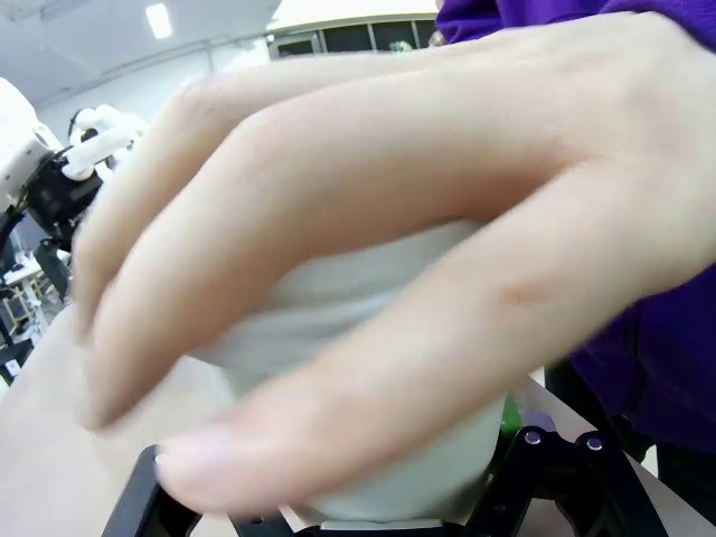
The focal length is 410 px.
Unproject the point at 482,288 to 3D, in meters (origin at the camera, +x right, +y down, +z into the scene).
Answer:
(0.016, 0.001, 0.051)

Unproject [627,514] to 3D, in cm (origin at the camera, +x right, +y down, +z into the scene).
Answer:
(5.6, 4.9, 6.1)

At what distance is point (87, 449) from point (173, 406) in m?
0.102

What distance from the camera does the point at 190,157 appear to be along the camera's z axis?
74mm

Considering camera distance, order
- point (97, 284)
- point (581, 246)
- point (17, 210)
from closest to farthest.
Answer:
point (581, 246) → point (97, 284) → point (17, 210)

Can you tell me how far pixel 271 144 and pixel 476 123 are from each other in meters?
0.032

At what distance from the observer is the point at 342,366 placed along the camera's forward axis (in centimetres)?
5.3

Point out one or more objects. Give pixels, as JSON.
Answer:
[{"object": "cup", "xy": [337, 324]}]

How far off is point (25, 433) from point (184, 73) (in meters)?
5.655

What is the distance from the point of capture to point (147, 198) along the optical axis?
7.4 centimetres

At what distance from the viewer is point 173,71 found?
4.652 metres

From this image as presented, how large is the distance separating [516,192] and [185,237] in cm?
5.4

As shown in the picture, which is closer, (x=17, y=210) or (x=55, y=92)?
(x=17, y=210)

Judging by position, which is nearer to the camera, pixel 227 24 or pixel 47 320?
pixel 47 320

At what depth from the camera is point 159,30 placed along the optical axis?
12.135ft

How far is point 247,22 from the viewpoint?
14.792 feet

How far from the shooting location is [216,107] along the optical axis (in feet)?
0.235

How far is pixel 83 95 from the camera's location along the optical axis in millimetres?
4306
